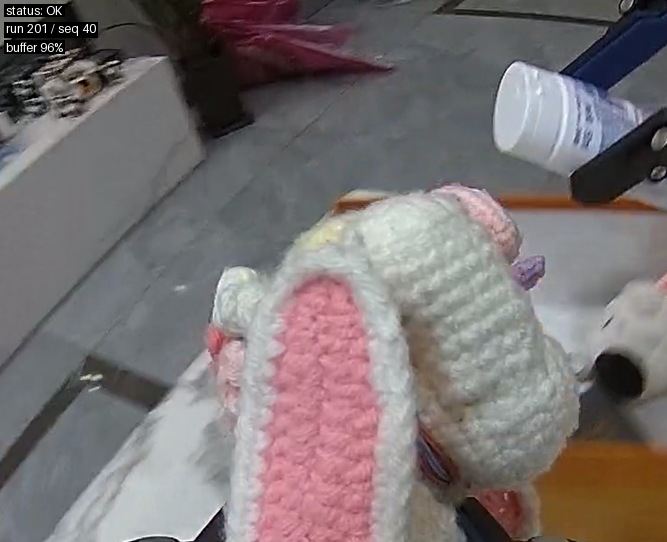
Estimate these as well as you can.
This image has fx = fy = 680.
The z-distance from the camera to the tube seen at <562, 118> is 8 inches.
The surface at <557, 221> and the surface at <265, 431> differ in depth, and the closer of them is the surface at <265, 431>.
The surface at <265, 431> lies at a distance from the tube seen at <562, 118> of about 7 inches.
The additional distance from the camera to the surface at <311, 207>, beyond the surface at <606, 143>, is 48 inches.
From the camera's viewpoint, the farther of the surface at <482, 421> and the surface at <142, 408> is the surface at <142, 408>.
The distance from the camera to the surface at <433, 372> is 4 inches.
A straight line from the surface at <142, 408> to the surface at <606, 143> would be 41 inches long.
